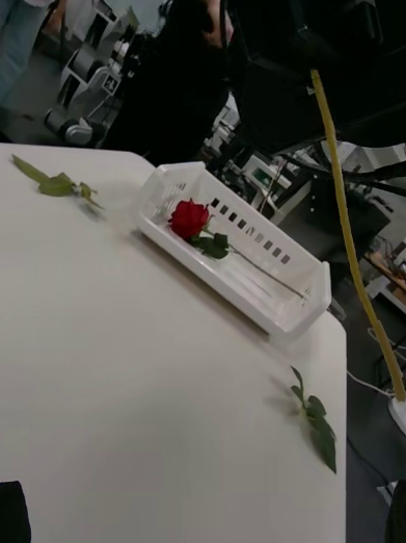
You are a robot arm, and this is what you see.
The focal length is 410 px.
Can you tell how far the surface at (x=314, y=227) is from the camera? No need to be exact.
It's about 2010mm away.
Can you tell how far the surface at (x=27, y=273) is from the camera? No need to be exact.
It's about 467mm away.
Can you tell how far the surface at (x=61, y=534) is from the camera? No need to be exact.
It's about 271mm away.
